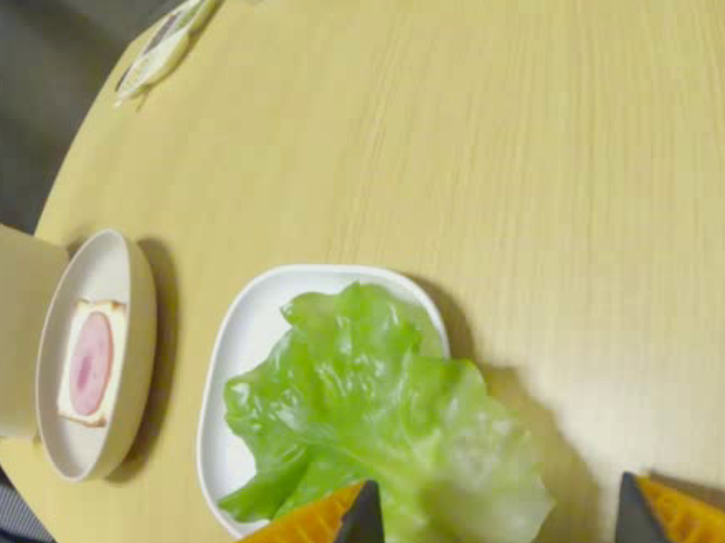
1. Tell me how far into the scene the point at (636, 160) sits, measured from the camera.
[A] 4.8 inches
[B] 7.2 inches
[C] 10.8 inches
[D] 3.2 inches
B
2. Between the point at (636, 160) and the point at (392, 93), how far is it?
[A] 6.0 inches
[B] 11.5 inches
A
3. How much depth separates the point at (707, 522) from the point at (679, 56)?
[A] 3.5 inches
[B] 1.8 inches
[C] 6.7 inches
A
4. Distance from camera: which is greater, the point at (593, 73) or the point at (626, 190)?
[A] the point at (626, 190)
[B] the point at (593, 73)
B
